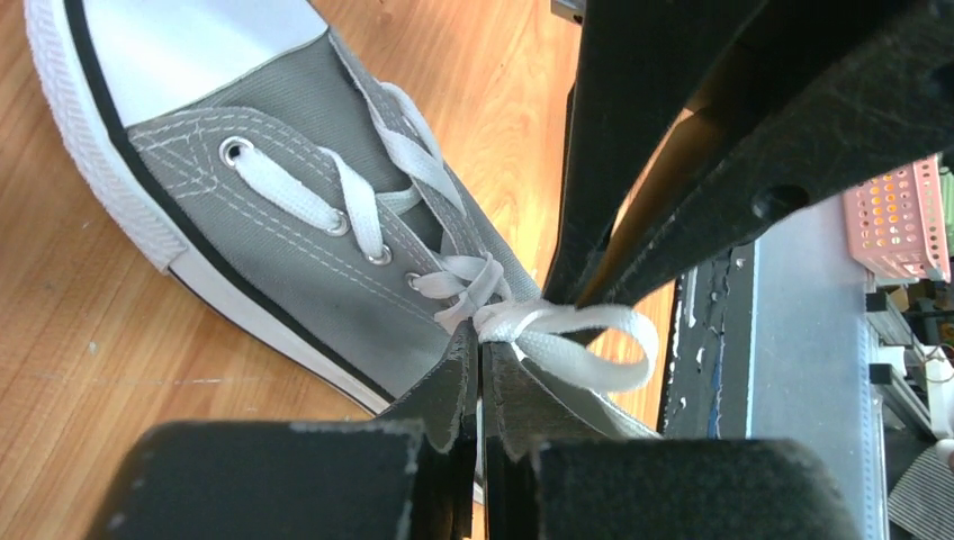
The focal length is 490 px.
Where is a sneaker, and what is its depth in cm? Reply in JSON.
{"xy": [272, 180], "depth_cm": 13.1}
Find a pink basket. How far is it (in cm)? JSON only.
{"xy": [892, 205], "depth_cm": 66.0}
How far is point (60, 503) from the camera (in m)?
0.13
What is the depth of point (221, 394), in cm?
15.7
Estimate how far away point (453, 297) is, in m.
0.16
